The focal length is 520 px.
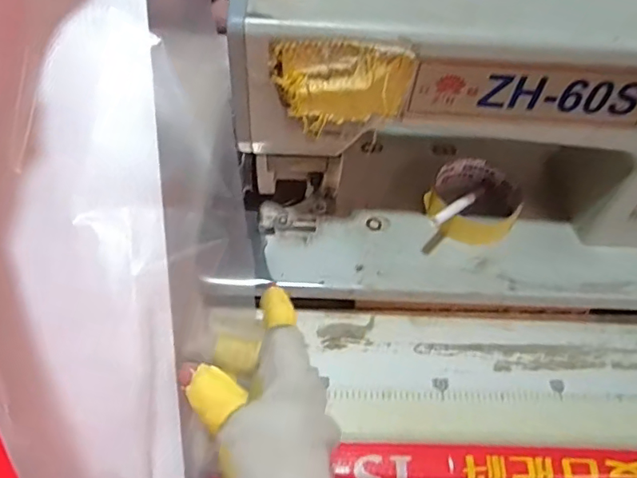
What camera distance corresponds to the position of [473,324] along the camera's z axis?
1.577 feet

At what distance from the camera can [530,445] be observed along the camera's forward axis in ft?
1.377

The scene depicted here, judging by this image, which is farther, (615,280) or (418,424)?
(615,280)

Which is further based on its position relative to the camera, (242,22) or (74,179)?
(242,22)

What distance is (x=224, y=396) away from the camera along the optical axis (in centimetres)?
29.2

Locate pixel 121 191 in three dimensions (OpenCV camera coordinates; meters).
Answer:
(-0.112, -0.027, 0.291)

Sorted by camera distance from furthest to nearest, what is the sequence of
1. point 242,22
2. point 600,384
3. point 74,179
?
point 600,384
point 242,22
point 74,179

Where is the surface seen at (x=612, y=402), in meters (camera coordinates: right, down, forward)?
(0.248, 0.138, 0.451)

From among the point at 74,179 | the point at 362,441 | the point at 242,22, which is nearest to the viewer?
the point at 74,179

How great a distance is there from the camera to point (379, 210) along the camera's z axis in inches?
19.19

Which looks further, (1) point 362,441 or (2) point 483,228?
(2) point 483,228

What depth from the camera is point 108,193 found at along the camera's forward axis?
28.7 cm

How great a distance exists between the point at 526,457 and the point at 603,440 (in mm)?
70

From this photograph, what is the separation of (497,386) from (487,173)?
0.196 metres

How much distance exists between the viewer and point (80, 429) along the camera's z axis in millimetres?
305

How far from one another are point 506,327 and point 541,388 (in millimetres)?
59

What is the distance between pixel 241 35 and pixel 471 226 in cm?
26.7

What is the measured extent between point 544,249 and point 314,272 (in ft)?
0.679

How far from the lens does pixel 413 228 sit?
47.5cm

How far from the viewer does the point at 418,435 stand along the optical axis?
420mm

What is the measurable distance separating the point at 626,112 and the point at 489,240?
149 mm

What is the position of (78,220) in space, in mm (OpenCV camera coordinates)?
(-132, -10, 279)

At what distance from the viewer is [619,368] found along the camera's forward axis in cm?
47.3
